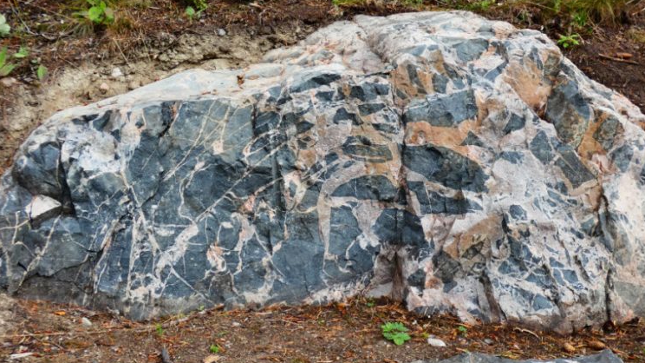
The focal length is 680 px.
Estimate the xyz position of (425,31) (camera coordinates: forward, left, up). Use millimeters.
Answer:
(5020, -765, 1114)

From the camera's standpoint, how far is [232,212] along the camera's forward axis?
4450mm

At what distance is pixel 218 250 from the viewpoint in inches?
172

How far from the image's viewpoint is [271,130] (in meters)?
4.53

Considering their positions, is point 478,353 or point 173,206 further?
point 173,206

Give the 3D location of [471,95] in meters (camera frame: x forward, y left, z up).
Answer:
(4.61, -1.02, 0.59)

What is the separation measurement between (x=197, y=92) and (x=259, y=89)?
1.47 feet

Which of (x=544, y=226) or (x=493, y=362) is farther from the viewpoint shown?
(x=544, y=226)

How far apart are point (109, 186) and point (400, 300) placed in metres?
2.01

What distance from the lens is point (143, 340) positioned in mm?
3922

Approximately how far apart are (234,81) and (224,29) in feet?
2.30

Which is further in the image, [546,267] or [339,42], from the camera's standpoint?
[339,42]

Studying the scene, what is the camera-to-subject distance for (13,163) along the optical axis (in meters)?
4.47

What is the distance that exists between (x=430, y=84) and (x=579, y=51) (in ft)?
6.03

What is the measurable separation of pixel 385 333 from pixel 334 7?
2829 mm

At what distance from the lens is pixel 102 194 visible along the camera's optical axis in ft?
14.4

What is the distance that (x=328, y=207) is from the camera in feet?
14.8

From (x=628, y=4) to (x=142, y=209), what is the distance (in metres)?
4.54

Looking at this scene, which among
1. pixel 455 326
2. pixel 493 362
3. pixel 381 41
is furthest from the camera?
pixel 381 41

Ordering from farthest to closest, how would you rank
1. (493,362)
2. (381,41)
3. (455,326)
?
(381,41)
(455,326)
(493,362)

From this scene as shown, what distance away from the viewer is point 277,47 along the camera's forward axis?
17.8ft

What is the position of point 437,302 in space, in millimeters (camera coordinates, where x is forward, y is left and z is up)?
(4332, -738, -776)

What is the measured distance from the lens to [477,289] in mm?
4342
